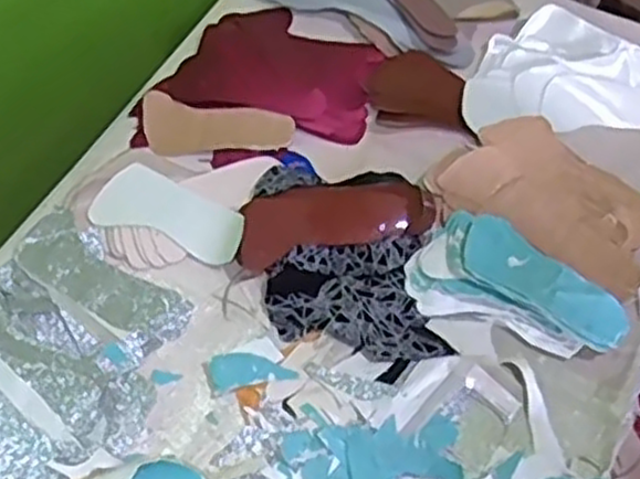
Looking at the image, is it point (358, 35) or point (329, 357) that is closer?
point (329, 357)

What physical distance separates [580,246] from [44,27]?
87.0cm

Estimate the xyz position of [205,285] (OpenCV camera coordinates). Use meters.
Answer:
(-0.113, 0.045, 0.795)

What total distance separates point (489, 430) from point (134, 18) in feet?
2.868

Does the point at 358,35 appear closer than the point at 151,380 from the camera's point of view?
No

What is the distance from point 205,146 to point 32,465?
383mm

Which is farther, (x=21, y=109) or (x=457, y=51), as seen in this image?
(x=21, y=109)

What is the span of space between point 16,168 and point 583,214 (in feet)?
3.004

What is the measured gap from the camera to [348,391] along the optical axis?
744 millimetres

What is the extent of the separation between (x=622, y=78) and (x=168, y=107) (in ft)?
1.666

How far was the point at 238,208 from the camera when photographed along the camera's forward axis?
0.813 metres

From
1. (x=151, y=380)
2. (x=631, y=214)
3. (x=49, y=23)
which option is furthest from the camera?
(x=49, y=23)

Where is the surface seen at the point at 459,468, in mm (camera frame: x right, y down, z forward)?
(119, 197, 706)

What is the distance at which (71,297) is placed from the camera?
768 millimetres

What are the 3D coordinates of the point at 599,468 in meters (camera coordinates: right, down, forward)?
(0.245, 0.202, 0.729)

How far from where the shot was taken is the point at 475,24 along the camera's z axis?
0.990 meters

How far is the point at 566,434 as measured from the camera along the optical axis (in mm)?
753

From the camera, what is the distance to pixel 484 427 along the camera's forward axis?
2.422 ft

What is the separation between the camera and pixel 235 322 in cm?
77.9

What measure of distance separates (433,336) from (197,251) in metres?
0.244

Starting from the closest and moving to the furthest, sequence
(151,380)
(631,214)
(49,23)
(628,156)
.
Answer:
(151,380) → (631,214) → (628,156) → (49,23)

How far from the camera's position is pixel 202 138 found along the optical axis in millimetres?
895

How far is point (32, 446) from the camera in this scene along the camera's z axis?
0.688 metres
